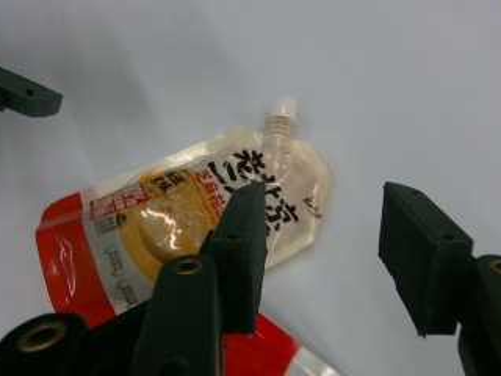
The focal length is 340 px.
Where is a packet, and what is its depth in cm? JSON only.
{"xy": [138, 221], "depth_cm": 17.7}
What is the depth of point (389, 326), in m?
0.183
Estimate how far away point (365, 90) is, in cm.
26.6
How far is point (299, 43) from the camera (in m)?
0.285
